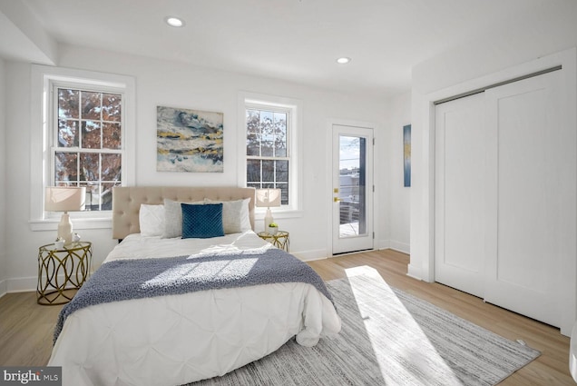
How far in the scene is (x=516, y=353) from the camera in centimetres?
199

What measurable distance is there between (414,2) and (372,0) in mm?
358

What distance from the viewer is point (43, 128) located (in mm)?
3105

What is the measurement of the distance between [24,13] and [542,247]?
4891mm

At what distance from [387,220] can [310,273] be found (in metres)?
3.51

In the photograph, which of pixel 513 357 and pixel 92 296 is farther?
pixel 513 357

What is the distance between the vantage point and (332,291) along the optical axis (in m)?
3.11

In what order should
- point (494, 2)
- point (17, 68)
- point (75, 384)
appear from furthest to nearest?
point (17, 68), point (494, 2), point (75, 384)

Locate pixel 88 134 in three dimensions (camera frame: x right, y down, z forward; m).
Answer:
(-2.36, -0.69, 3.38)

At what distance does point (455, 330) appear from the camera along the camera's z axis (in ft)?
7.57

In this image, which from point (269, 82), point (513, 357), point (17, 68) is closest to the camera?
point (513, 357)

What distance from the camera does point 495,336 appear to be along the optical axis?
2219 mm

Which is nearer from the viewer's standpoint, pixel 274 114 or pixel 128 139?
pixel 128 139

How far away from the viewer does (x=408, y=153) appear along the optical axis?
184 inches

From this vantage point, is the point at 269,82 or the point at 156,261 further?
the point at 269,82

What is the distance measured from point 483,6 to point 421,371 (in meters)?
2.91

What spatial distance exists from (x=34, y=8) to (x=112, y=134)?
4.32 feet

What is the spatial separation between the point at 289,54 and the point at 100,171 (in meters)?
2.64

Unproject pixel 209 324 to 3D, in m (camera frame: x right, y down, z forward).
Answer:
(-0.48, 0.79, 1.72)

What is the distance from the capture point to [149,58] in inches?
137

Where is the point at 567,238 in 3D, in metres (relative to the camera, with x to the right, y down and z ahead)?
(2.21, 0.36, 2.25)

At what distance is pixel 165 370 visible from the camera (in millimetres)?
1620

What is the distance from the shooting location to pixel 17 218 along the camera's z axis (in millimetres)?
3061
